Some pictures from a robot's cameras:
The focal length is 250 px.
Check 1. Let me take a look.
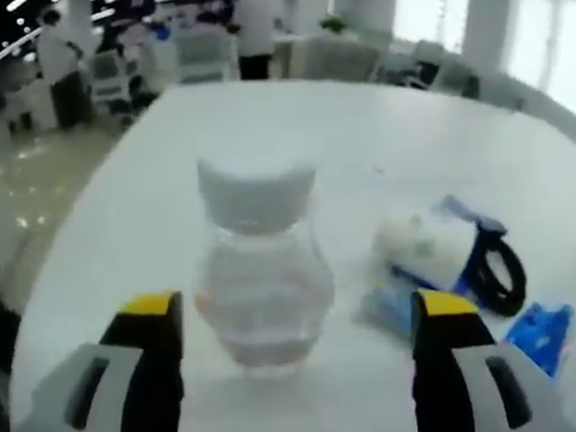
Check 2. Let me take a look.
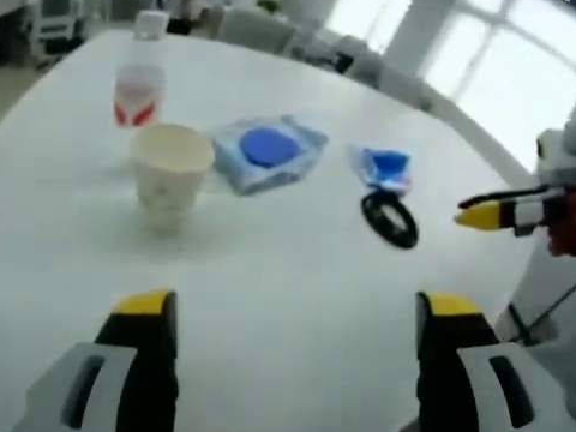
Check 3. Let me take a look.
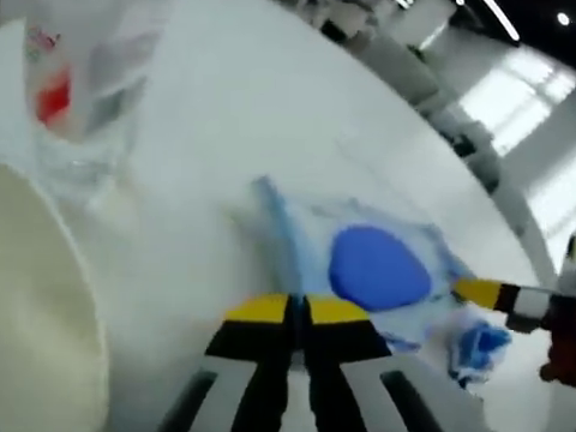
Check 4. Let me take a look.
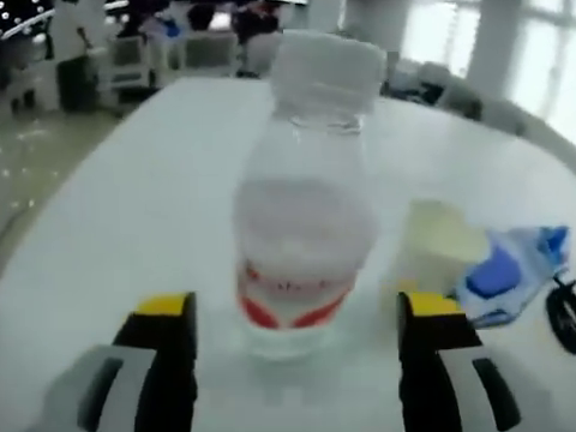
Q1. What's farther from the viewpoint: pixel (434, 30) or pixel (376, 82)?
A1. Pixel (434, 30), by depth.

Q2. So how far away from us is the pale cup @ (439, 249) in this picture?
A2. It's 0.136 m away.

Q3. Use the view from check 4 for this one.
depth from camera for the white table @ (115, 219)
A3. Roughly 0.219 m from the viewpoint.

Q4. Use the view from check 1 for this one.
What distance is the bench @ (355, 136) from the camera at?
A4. It's about 0.470 m away.

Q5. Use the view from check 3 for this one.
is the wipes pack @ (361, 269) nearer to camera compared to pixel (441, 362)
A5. Yep

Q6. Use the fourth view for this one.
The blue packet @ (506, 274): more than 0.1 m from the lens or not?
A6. Yep

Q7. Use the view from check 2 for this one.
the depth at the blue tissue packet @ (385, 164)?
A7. Depth: 0.465 m.

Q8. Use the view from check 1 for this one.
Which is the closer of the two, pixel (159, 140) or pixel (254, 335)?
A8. Closer: pixel (254, 335)

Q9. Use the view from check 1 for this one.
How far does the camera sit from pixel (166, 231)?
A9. That's 0.273 m.

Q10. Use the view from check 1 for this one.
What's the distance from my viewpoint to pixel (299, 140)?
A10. It's about 0.444 m away.

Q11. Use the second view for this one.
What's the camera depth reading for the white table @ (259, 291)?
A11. The depth is 0.225 m.

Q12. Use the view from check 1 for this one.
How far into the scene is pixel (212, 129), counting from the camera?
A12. I'd estimate 0.464 m.

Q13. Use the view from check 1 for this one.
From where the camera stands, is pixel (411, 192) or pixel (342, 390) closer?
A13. Pixel (342, 390) is nearer the lens.

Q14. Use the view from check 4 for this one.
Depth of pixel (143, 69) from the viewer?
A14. About 1.841 m from the camera.

